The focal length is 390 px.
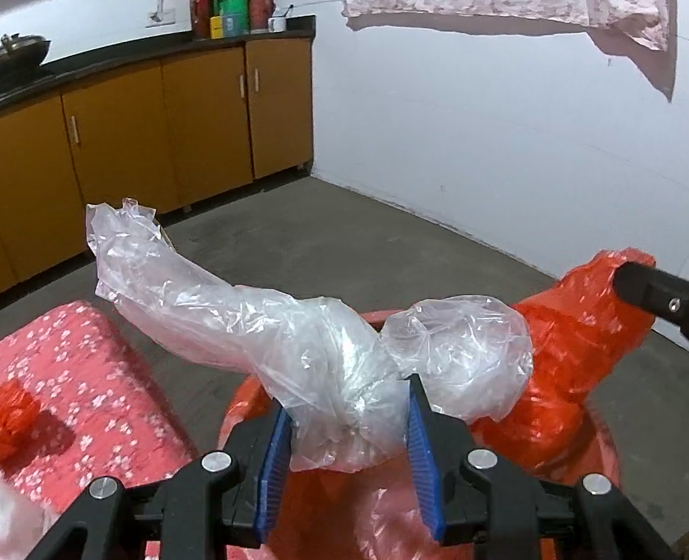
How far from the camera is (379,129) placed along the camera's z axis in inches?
61.14

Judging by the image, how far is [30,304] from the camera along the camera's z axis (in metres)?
1.110

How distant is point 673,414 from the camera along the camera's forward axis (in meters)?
0.728

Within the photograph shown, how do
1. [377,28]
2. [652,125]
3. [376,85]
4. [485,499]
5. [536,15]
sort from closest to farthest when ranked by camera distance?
[485,499]
[652,125]
[536,15]
[377,28]
[376,85]

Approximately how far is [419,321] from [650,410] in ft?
3.481

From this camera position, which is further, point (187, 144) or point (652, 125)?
point (187, 144)

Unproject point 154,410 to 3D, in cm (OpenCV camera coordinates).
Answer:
(-14.7, 9.9, 25.9)

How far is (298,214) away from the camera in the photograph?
5.353 ft

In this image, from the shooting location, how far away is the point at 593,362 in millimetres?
171

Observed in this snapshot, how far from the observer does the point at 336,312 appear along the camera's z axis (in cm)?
11.6

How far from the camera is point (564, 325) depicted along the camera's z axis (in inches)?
7.11

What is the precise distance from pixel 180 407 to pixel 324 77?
1534 millimetres

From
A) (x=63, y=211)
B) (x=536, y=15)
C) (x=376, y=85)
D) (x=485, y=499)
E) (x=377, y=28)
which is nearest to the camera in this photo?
(x=485, y=499)

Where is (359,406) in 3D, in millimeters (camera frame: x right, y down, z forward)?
(4, 34, 101)

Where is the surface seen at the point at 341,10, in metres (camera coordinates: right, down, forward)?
(-0.017, -1.184, 1.399)

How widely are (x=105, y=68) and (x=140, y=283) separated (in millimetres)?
1479

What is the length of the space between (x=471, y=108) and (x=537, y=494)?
1.375 meters

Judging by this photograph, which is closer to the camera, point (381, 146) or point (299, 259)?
point (299, 259)

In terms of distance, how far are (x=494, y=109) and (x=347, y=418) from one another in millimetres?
1315

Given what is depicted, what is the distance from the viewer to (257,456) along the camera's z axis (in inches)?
3.08

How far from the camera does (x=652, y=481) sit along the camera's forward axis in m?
0.587

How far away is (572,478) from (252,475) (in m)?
0.259
